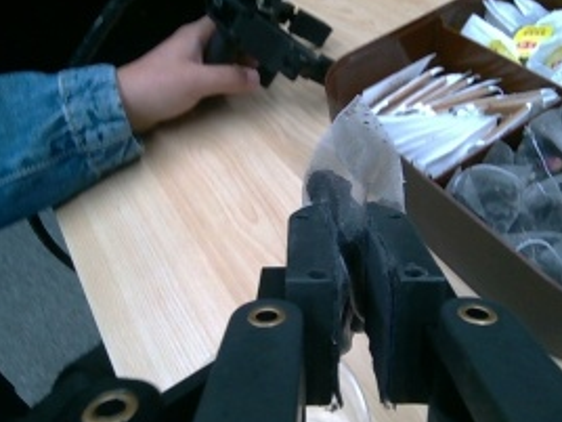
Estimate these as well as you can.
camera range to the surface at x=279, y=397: 5.7 cm.
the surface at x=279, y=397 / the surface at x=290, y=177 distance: 30.2 cm.
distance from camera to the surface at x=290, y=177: 35.5 cm.
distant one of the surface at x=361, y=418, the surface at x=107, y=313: The surface at x=107, y=313.
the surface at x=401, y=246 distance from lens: 8.6 cm.
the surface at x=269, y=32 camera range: 34.7 cm.
